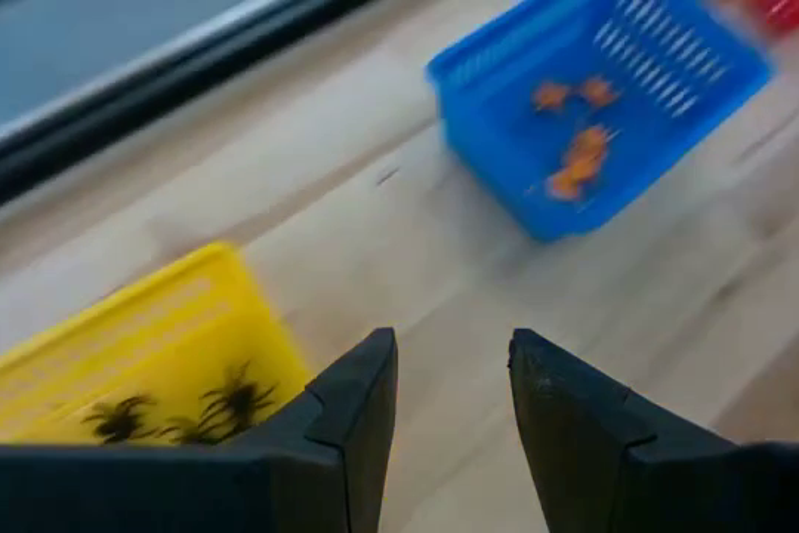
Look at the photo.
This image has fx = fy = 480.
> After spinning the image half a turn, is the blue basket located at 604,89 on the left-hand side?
yes
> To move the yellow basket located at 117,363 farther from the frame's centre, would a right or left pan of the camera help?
right
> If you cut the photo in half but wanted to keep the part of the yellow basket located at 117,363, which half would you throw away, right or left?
right
